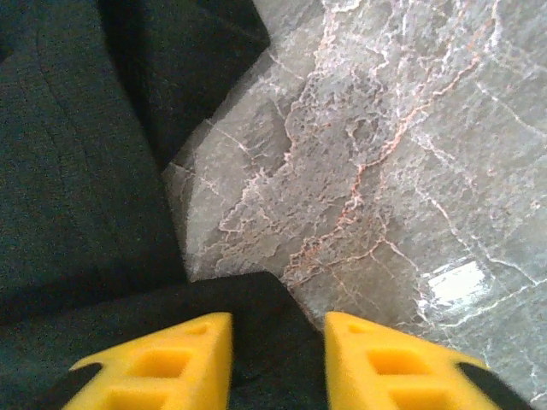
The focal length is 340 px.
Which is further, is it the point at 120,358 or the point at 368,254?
the point at 368,254

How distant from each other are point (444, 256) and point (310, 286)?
35mm

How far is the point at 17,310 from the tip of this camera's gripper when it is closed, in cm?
7.4

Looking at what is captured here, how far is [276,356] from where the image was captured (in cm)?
9.0

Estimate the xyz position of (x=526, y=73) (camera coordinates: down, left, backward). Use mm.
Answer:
(-28, -55, -73)

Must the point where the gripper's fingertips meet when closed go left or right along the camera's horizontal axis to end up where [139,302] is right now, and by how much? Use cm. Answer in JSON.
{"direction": "left", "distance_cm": 3.6}

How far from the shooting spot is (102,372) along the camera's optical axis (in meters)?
0.06

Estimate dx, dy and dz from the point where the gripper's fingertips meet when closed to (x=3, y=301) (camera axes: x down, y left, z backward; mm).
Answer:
(-7, 77, 0)

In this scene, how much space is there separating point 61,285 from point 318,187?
0.245 feet

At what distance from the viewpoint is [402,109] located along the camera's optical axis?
0.257 feet

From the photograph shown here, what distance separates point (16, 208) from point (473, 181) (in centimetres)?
11.6

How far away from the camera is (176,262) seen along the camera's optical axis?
9.2 centimetres

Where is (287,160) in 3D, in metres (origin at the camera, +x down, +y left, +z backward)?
(-0.011, -0.003, -0.085)

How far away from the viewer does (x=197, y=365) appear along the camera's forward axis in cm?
6.4

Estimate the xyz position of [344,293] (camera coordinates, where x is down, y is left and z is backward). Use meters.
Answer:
(0.025, -0.018, -0.091)

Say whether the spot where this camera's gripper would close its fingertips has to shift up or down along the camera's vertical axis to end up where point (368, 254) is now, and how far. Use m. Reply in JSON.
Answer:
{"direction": "up", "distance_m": 0.022}

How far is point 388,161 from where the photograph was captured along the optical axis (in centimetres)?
8.1

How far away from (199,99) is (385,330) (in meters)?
0.07

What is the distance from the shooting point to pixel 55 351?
0.09 m

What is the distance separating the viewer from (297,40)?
78 millimetres

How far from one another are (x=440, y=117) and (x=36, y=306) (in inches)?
4.65

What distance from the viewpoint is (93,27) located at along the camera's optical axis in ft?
0.26

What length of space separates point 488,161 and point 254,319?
70 mm

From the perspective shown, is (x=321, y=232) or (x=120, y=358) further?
(x=321, y=232)

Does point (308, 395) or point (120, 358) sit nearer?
point (120, 358)
